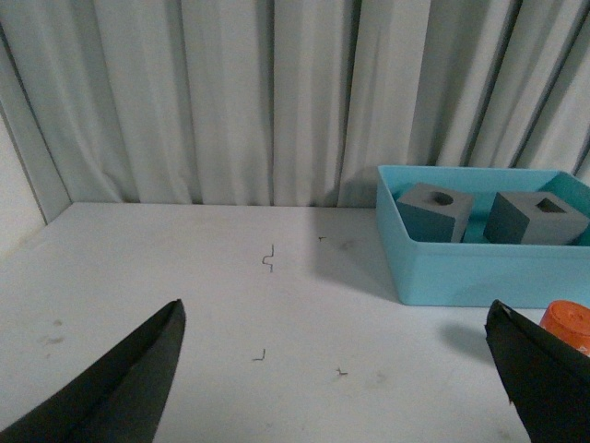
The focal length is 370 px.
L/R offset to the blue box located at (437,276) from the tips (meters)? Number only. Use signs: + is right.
0.163
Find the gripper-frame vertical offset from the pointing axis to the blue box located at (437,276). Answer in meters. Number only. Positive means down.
0.202
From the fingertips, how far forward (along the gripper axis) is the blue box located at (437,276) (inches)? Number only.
10.8
